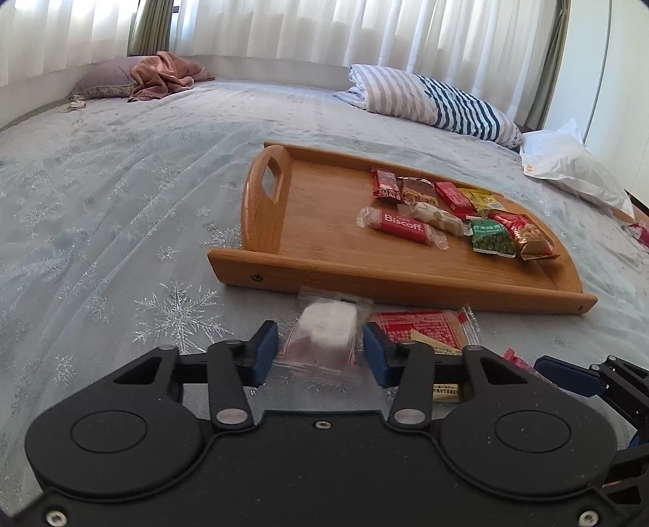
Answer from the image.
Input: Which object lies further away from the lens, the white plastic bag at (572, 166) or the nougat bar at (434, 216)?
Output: the white plastic bag
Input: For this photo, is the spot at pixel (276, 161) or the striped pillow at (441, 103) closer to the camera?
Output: the spot at pixel (276, 161)
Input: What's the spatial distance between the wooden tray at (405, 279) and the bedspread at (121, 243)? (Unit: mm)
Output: around 211 mm
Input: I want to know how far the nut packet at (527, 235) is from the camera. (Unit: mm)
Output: around 282 mm
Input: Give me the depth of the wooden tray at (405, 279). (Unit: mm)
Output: around 196 mm
